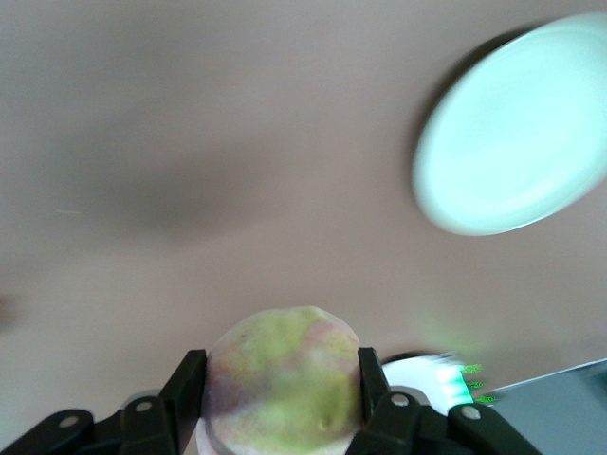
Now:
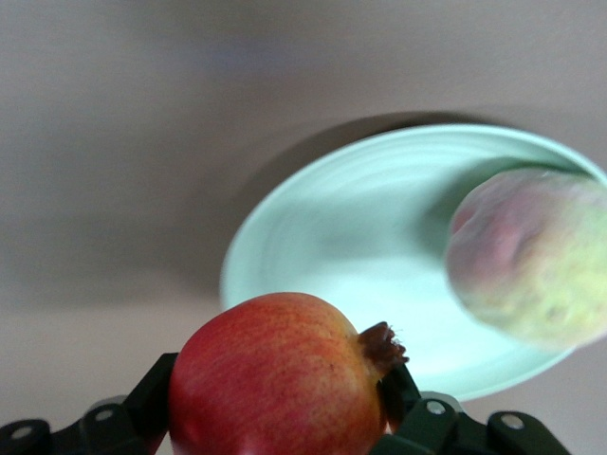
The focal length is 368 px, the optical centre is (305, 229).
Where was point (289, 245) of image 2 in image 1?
[437, 134]
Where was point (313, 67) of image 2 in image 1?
[454, 23]
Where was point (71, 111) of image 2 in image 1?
[321, 77]
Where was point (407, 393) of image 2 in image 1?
on the gripper
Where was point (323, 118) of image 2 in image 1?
[458, 51]
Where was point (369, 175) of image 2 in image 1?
[483, 78]
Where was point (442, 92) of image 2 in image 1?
[519, 21]
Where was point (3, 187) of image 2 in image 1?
[270, 137]
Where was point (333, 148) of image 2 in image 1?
[461, 67]
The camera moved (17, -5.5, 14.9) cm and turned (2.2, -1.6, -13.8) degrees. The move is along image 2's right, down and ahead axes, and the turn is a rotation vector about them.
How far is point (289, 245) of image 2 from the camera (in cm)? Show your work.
Same point in image 1: (437, 134)
Lens distortion: small
With the camera's turn undone = (437, 134) rotated by (-2.2, 1.6, 13.8) degrees = (465, 183)
Parallax in x = 465 − 289 = 176 px
Pixels from centre = 465 − 305 = 160 px
Depth = (focal length × move right − pixels from centre × move ahead) ÷ parallax = (368 × 17 − 160 × 14.9) ÷ 176 = (6256 − 2384) ÷ 176 = 3872 ÷ 176 = 22.0 cm
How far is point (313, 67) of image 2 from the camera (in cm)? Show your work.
Same point in image 1: (454, 23)
Lens distortion: small
With the camera's turn undone = (454, 23) rotated by (-2.2, 1.6, 13.8) degrees = (506, 81)
Parallax in x = 506 − 313 = 193 px
Pixels from centre = 506 − 305 = 201 px
Depth = (focal length × move right − pixels from centre × move ahead) ÷ parallax = (368 × 17 − 201 × 14.9) ÷ 193 = (6256 − 2994.9) ÷ 193 = 3261.1 ÷ 193 = 16.9 cm
